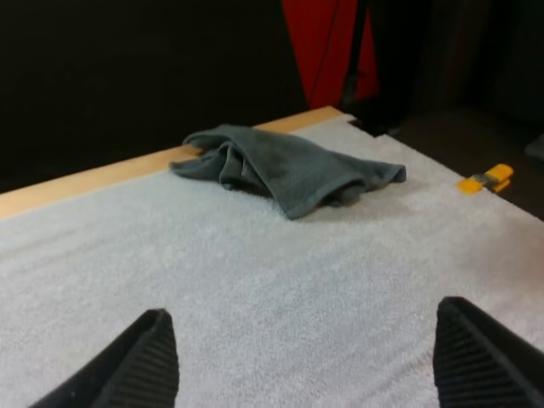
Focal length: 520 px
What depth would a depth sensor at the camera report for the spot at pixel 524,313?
0.571 meters

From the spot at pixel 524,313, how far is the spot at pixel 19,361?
0.512 meters

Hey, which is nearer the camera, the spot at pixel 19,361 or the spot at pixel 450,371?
the spot at pixel 450,371

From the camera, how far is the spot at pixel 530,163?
1.356 meters

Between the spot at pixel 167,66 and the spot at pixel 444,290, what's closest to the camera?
the spot at pixel 444,290

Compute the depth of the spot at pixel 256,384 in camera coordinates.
0.473 meters

